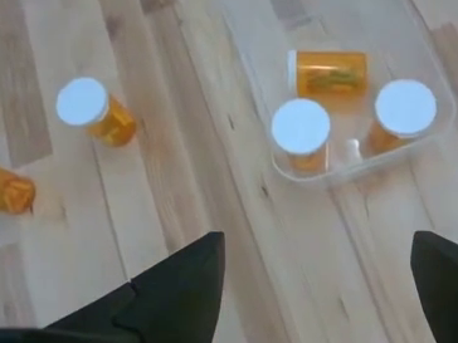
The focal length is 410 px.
If this photo were rotated a full 360 degrees, would the white cap near 300,123 end up to the left or right of the white-capped orange pill bottle near 407,99? -> left
If the white-capped orange pill bottle near 407,99 and the white cap near 300,123 swapped places, which way would the white-capped orange pill bottle near 407,99 have to move across the image, right or left? -> left
